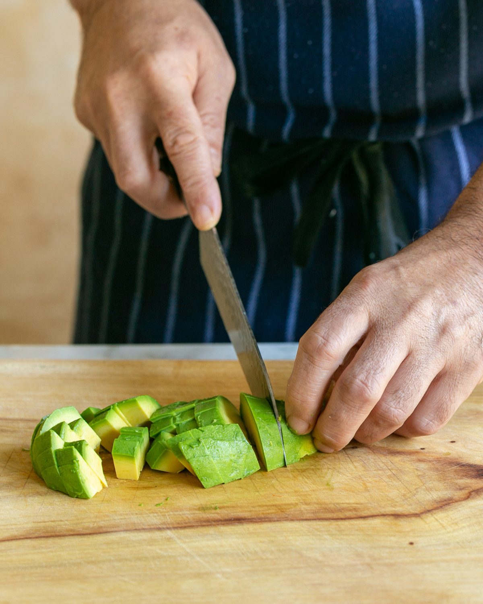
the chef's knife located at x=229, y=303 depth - 513 mm
